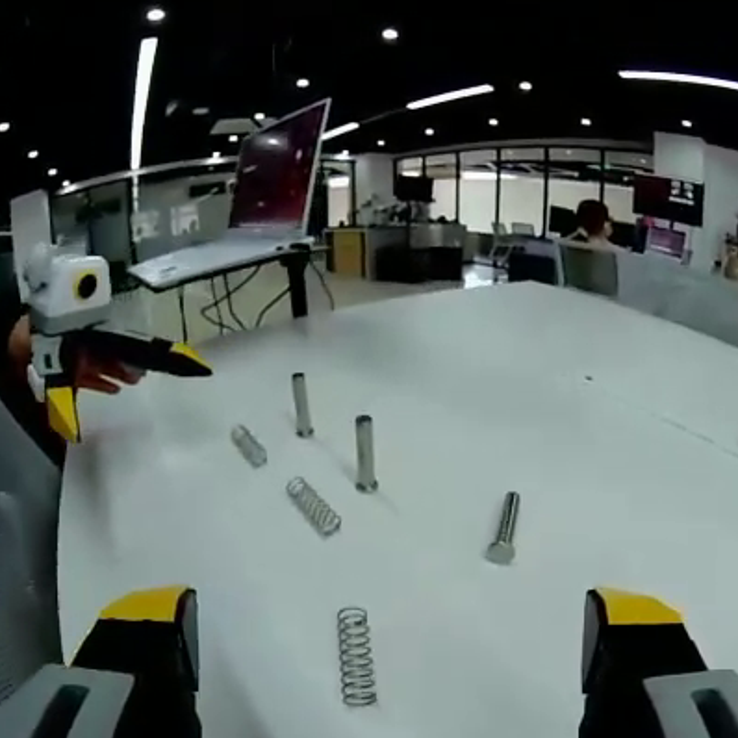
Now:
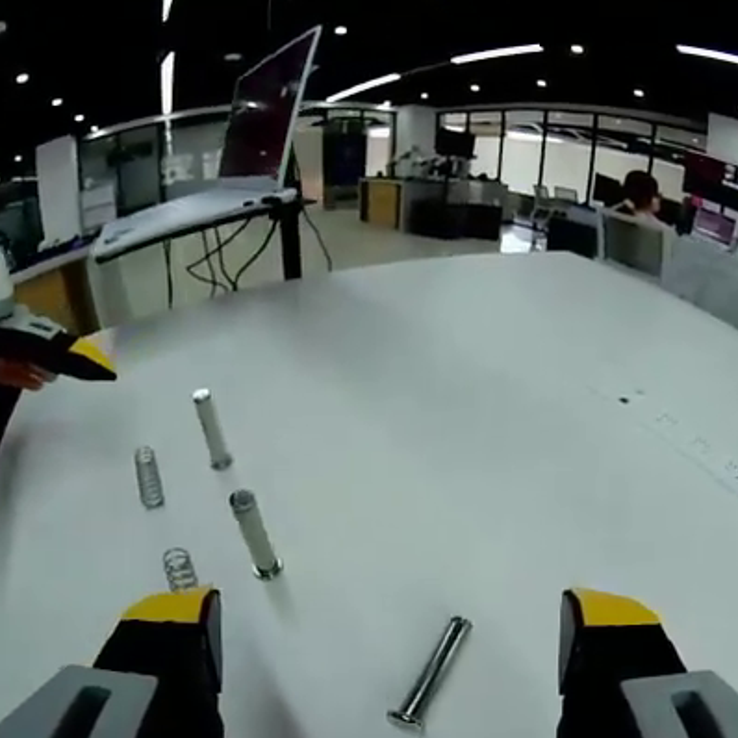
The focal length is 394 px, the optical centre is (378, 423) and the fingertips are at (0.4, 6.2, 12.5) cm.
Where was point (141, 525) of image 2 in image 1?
[251, 480]
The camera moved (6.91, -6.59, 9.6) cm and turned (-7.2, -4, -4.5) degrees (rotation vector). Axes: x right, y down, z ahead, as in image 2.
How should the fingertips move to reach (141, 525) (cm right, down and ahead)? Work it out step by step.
Same point in image 1: (251, 480)
Lens distortion: too large to triangulate
Depth ≈ 20.9 cm
Right of the camera ≈ -14.8 cm
Down from the camera ≈ 6.4 cm
Offset = (right, down, depth) - fingertips = (-14.8, 6.4, 20.9) - (0.4, 6.2, 12.5) = (-15.2, 0.2, 8.4) cm
Is that point where the fingertips would close? no
